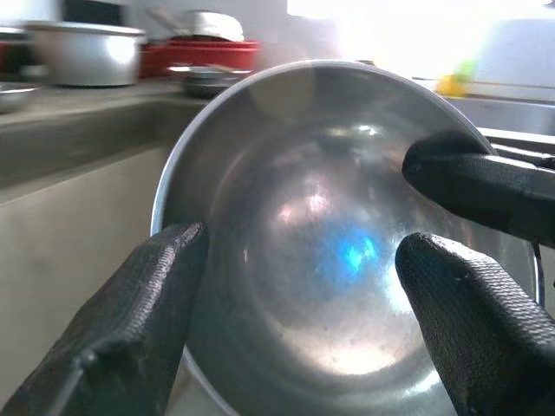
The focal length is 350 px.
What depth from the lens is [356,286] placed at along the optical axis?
0.159 m

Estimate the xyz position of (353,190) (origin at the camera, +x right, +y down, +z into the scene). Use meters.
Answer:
(0.035, -0.008, 0.170)

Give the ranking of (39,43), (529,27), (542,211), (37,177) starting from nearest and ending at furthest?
(542,211), (37,177), (39,43), (529,27)

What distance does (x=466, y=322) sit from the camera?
69 millimetres

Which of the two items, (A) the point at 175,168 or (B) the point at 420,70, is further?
(B) the point at 420,70

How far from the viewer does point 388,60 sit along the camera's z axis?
1.035 metres

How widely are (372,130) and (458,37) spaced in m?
0.958

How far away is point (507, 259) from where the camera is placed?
0.144 metres

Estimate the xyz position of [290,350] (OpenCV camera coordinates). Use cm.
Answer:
(0.4, 6.1, 15.0)

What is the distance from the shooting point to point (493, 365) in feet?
0.202

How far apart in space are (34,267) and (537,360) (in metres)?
0.618

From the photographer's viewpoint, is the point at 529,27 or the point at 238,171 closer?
the point at 238,171

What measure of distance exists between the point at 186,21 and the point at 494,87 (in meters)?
0.873

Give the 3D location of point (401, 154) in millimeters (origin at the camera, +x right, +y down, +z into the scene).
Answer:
(56, -24, 164)

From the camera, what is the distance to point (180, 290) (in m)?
0.074

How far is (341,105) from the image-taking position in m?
0.154

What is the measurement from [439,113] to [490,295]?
0.100m

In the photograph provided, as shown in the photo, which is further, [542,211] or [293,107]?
[293,107]

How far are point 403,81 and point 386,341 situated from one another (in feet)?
0.353

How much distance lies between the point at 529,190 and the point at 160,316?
12.2 cm

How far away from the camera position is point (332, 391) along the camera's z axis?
143mm

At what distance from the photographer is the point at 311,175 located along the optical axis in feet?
0.555

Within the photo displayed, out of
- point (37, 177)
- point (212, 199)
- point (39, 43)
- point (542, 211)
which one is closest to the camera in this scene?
point (542, 211)
